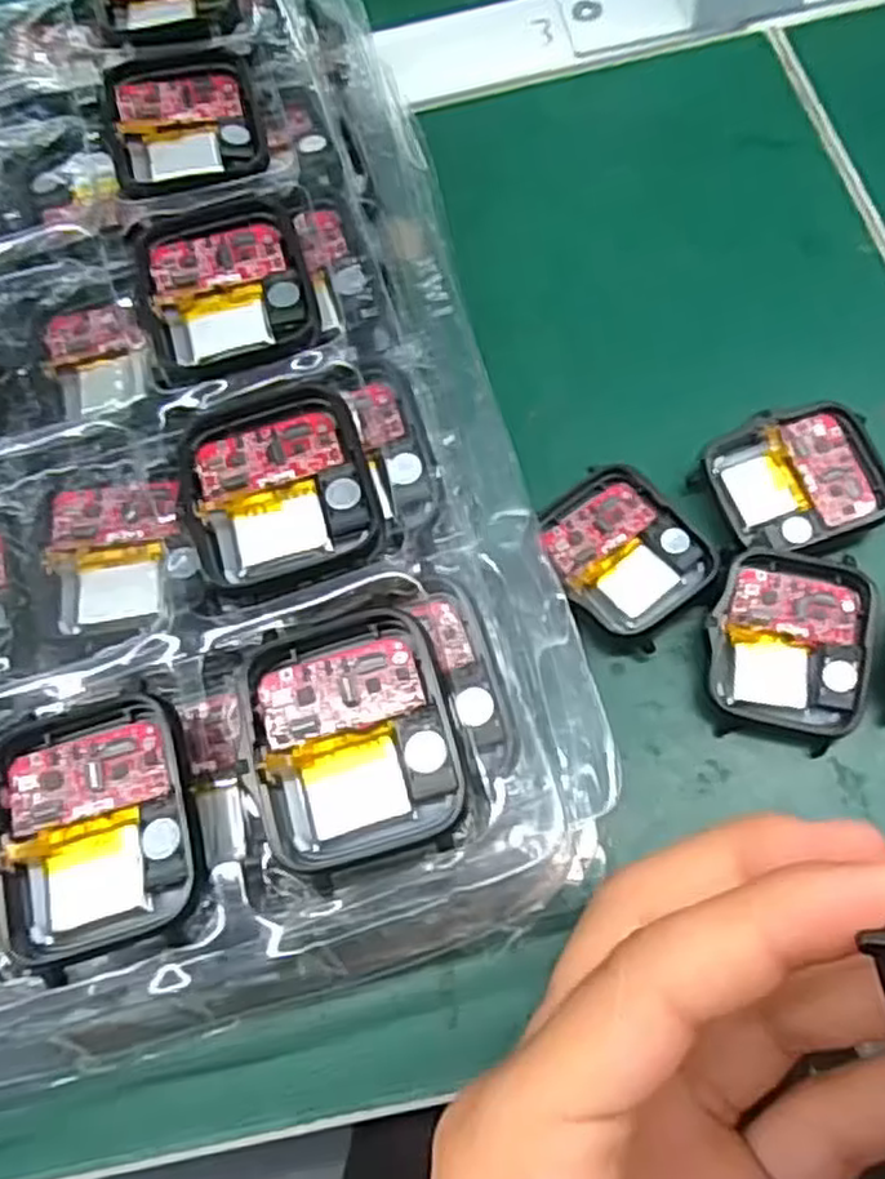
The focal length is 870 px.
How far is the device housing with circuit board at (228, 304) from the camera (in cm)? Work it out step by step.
Edge pixels: (140, 312), (306, 265)
True span ≈ 4.0 cm
Span in pixels = √((306 - 140)² + (312 - 265)²) = 173 px
Depth = focal length × true span / span in pixels = 870 × 4.0 / 173 = 20.1 cm
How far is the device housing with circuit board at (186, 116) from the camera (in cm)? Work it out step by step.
Edge pixels: (109, 139), (257, 110)
True span ≈ 3.8 cm
Span in pixels = √((257 - 109)² + (139 - 110)²) = 151 px
Depth = focal length × true span / span in pixels = 870 × 3.8 / 151 = 21.9 cm
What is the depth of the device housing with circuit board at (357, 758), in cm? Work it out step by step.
Edge pixels: (316, 627), (393, 854)
True span ≈ 4.4 cm
Span in pixels = √((393 - 316)² + (854 - 627)²) = 240 px
Depth = focal length × true span / span in pixels = 870 × 4.4 / 240 = 16.0 cm
